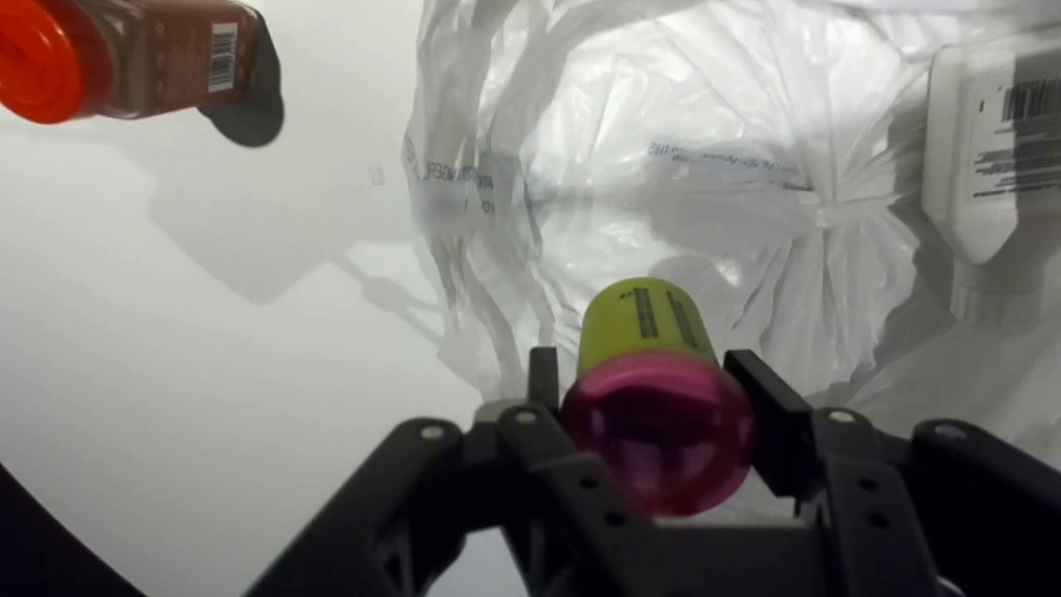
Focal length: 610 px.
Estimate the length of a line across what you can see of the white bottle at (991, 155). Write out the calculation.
Physical span: about 11.7 cm
Endpoints: (991, 42), (991, 324)
Span in the image = 324 - 42 = 282 px
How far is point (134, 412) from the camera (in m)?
0.441
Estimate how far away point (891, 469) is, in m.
0.100
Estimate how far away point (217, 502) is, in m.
0.467
